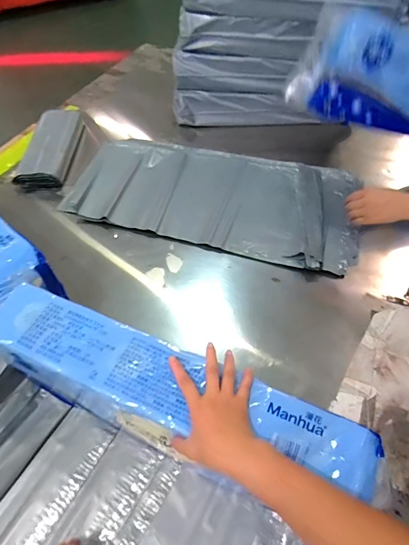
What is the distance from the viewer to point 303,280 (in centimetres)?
86.9

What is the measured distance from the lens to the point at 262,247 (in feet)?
3.015

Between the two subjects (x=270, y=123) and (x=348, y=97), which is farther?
(x=270, y=123)

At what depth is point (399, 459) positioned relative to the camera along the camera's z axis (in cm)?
63.5

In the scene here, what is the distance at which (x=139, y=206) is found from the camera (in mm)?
994

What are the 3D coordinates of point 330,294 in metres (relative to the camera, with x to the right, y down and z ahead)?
(0.296, 0.051, 0.843)

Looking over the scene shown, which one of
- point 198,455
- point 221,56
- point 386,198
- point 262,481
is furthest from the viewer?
point 221,56

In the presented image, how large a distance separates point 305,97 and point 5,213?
0.856 m

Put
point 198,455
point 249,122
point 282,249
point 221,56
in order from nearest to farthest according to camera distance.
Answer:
1. point 198,455
2. point 282,249
3. point 221,56
4. point 249,122

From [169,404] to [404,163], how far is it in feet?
3.622

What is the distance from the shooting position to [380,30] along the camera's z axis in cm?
75.3

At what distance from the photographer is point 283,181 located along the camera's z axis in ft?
3.455

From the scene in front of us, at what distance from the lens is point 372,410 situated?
689mm

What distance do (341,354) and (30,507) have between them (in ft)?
2.111

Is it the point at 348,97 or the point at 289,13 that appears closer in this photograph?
the point at 348,97

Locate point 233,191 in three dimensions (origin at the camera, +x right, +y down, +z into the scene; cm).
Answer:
(8.3, -23.4, 103.2)

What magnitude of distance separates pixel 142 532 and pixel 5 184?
3.226 ft

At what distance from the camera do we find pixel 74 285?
0.816 m

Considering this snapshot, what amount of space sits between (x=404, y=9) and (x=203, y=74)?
56.1 centimetres

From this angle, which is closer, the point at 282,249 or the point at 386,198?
the point at 386,198

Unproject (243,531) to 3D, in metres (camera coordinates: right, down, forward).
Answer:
(0.062, 0.418, 0.578)

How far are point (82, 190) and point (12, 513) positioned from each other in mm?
787

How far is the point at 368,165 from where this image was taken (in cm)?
120.9
